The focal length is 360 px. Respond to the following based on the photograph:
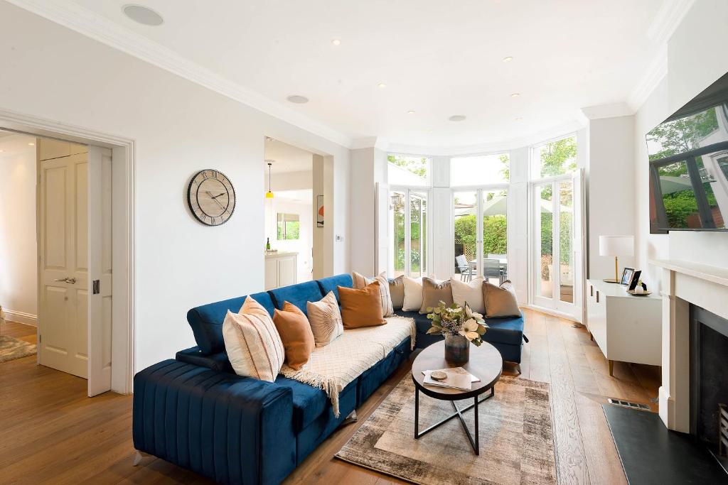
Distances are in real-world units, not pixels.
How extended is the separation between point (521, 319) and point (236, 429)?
117 inches

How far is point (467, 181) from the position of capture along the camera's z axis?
680 centimetres

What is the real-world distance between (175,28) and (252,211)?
1.88 meters

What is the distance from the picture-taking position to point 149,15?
263 cm

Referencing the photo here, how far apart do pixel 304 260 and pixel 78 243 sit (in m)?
7.88

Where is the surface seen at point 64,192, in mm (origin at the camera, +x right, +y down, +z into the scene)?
(-2904, -482, 3494)

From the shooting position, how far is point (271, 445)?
177 centimetres

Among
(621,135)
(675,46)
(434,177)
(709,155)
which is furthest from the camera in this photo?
(434,177)

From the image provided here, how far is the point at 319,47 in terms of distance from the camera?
3117 millimetres

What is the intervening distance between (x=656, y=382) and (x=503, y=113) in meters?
3.50

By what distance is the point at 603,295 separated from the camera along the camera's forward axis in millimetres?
3434

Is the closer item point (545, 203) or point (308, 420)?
point (308, 420)

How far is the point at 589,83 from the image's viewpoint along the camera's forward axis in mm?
3918

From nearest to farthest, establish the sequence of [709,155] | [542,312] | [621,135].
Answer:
1. [709,155]
2. [621,135]
3. [542,312]

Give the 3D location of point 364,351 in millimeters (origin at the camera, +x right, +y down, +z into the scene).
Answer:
(3, 845, 2803)

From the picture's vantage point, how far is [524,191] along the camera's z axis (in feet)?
20.3

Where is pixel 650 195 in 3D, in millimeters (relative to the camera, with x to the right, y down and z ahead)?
(2142, -351, 2699)

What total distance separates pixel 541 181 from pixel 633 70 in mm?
2412

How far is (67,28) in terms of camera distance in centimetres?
252

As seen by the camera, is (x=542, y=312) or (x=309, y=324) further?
(x=542, y=312)

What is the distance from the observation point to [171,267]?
322 centimetres

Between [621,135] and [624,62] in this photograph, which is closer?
[624,62]

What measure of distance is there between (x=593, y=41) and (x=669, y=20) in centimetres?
52
